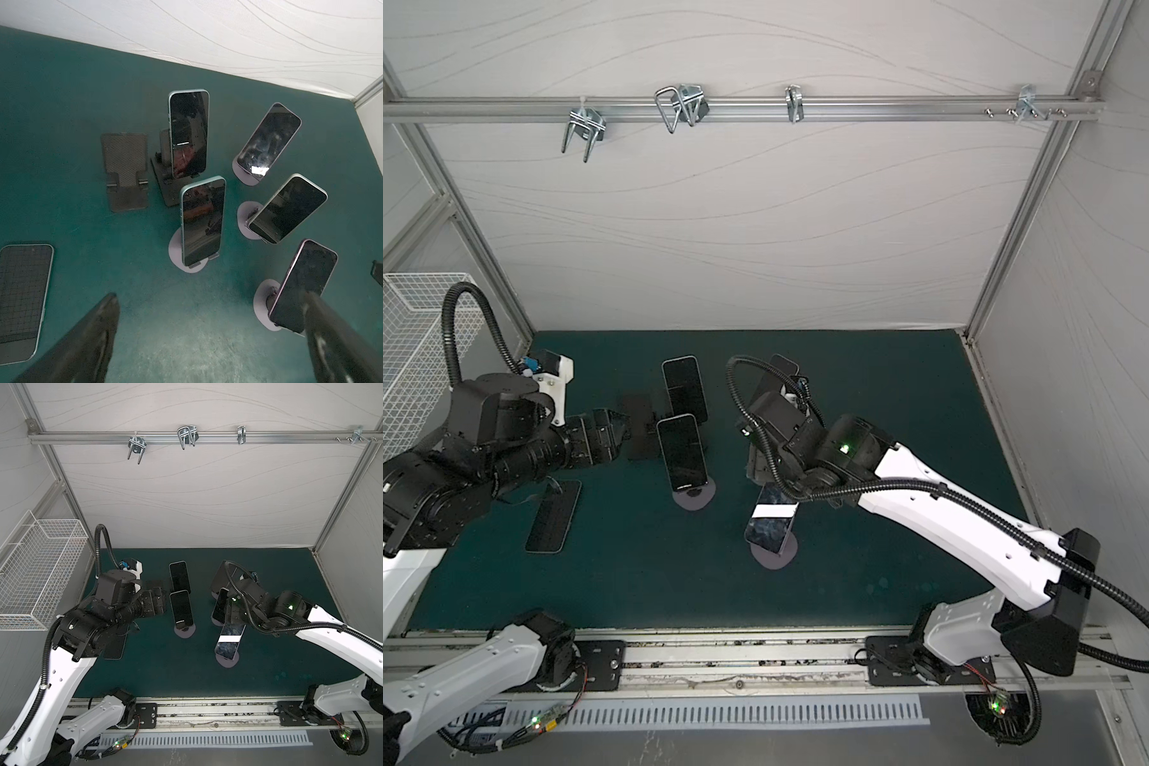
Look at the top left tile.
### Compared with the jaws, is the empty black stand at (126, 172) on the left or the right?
left

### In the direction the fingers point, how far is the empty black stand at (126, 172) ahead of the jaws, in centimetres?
27.4

